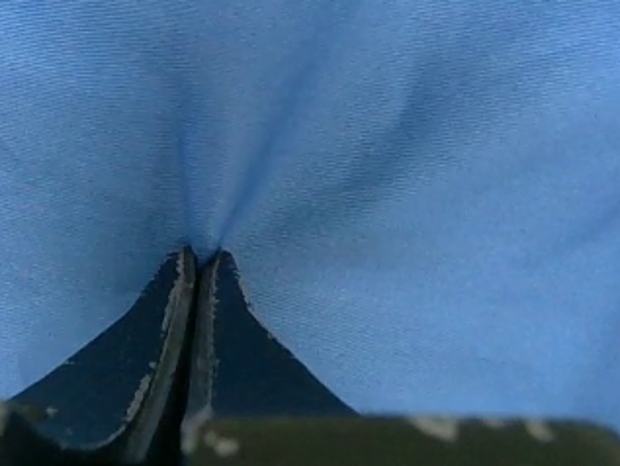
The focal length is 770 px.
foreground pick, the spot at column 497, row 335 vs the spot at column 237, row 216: the spot at column 237, row 216
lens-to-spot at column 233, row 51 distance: 12.9 centimeters
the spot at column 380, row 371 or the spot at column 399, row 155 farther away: the spot at column 380, row 371
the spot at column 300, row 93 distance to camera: 13.4 centimeters
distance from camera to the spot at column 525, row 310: 16.9 centimeters
